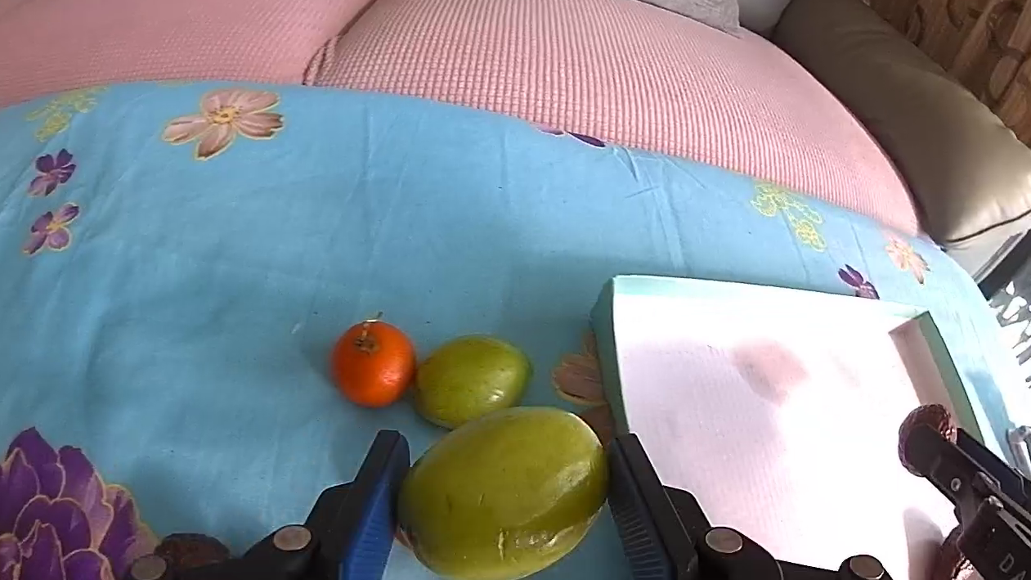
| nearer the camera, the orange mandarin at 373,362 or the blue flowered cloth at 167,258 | The orange mandarin. |
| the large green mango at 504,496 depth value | 9.3 centimeters. |
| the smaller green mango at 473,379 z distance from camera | 18.9 centimeters. |
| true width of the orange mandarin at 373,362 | 3.5 centimeters. |
